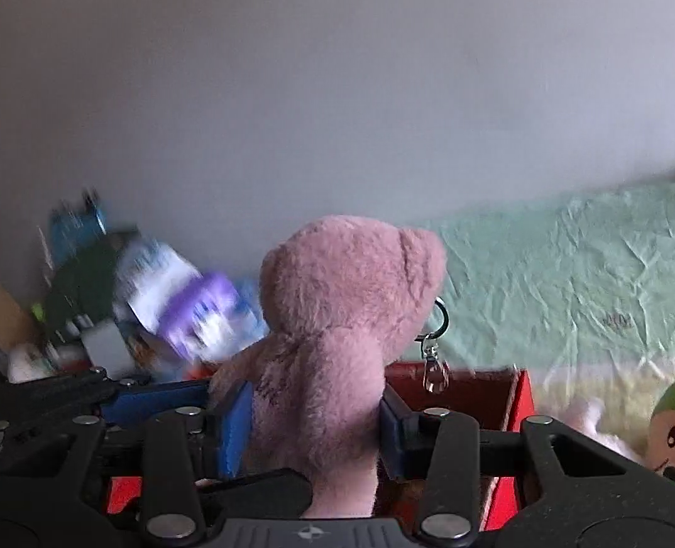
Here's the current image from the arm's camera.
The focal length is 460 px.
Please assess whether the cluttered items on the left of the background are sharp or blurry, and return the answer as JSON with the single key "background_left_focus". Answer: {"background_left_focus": "blurry"}
What distance separates the spot at [383, 99] from the camera? Answer: Roughly 0.582 meters.
Which is the far one, the dusty-pink plush teddy bear @ [339, 345] or the spot at [503, 12]? Answer: The spot at [503, 12].
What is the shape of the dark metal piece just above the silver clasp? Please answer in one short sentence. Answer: It has a rounded, ring-like shape.
Roughly how far is the dusty-pink plush teddy bear @ [339, 345] from the spot at [503, 12] in the actual scene? Answer: Roughly 0.496 meters.
Ranking the spot at [538, 192] and the spot at [660, 366] by distance from the camera, which comes out farther? Answer: The spot at [538, 192].
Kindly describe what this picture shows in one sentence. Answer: A black gripper with blue pads holds a dusty-pink plush bear in front of a red open box, with a wrinkled pale green cloth, assorted clutter and a plain grey wall behind.
